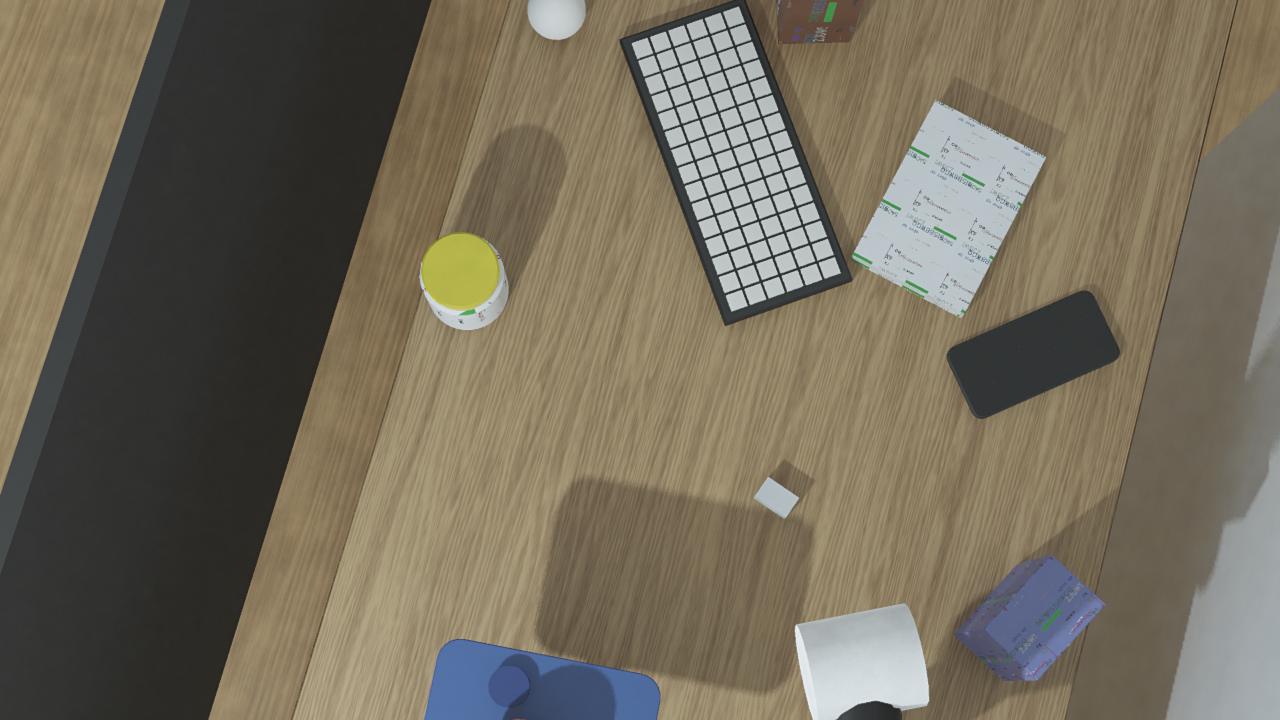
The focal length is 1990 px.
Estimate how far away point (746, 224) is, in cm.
190.9
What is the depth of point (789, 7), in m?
1.848
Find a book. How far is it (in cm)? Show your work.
Location: (948, 209)
Opposite edges: (906, 288), (990, 128)
Size in pixels = √((990 − 906)² + (288 − 128)²) = 181 px
Physical size ≈ 17.9 cm
Depth = focal length × physical size / size in pixels = 1990 × 17.9 / 181 = 196.8 cm
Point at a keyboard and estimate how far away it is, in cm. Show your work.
Location: (735, 161)
Opposite edges: (683, 18), (789, 303)
Size in pixels = √((789 − 683)² + (303 − 18)²) = 304 px
Physical size ≈ 30.0 cm
Depth = focal length × physical size / size in pixels = 1990 × 30.0 / 304 = 196.4 cm
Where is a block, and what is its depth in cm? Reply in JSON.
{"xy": [776, 498], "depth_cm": 186.0}
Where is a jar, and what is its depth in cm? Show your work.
Location: (464, 280)
Opposite edges: (448, 234), (479, 327)
Size in pixels = √((479 − 448)² + (327 − 234)²) = 98 px
Physical size ≈ 9.6 cm
Depth = focal length × physical size / size in pixels = 1990 × 9.6 / 98 = 194.9 cm
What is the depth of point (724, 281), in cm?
189.7
